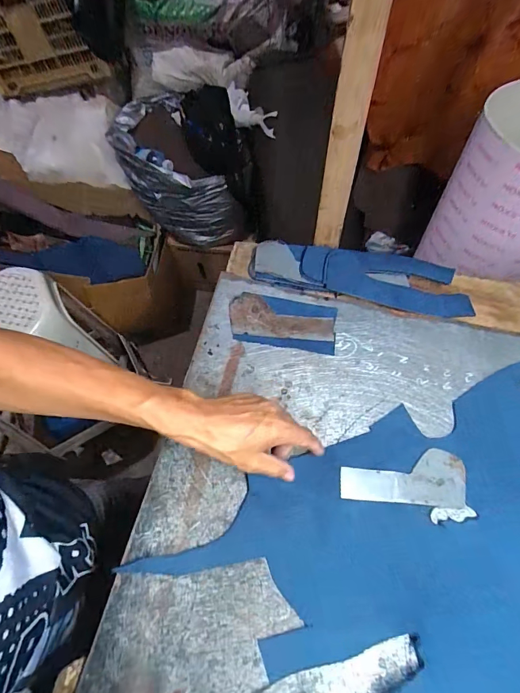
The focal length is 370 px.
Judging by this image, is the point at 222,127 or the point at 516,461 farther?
the point at 222,127

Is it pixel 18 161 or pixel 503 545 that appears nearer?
pixel 503 545

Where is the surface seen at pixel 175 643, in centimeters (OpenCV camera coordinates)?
(-7.9, 28.0, 35.3)

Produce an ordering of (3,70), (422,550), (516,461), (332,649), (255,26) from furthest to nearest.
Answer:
(3,70)
(255,26)
(516,461)
(422,550)
(332,649)

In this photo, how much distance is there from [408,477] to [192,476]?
243 millimetres

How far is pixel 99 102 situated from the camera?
55.62 inches

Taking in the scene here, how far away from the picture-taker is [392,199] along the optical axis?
1.26 m

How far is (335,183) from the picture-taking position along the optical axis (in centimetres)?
49.0

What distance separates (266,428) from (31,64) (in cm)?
170.9

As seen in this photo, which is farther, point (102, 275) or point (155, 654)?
point (102, 275)

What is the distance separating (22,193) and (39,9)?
1.923ft

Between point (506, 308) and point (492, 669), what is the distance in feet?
1.38

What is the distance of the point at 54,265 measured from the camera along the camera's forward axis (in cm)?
148.3

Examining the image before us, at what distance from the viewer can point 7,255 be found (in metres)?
1.40

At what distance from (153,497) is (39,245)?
142.5 cm

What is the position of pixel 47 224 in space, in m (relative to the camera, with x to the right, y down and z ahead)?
(-0.835, -0.478, 1.473)

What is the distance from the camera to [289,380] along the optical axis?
48.2cm

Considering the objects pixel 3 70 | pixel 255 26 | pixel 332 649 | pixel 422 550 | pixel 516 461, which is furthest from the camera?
pixel 3 70

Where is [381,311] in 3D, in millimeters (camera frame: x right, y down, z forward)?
(170, -49, 527)

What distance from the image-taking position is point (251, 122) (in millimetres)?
1179

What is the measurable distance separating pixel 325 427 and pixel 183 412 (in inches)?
7.32

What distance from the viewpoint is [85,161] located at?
1423 millimetres

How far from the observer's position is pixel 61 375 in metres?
0.33
